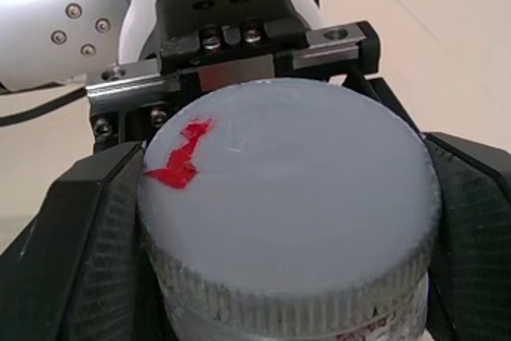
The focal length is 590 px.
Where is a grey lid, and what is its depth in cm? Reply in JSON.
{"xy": [285, 197], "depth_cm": 8.8}
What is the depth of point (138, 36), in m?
0.176
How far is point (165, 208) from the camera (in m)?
0.089
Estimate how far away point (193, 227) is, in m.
0.085
